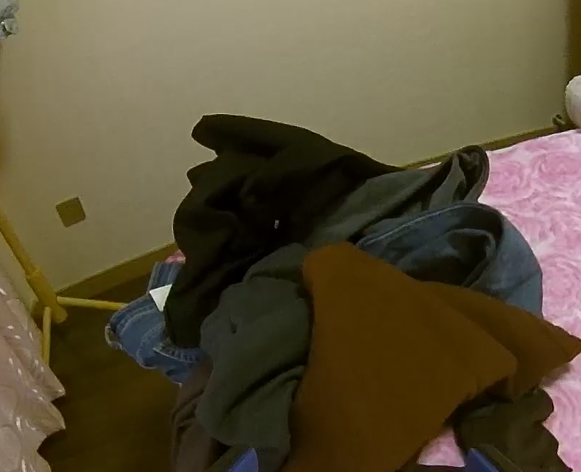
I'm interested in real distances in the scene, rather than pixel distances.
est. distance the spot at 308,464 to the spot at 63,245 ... 121 cm
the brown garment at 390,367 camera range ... 35 cm
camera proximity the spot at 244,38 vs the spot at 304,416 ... the spot at 304,416
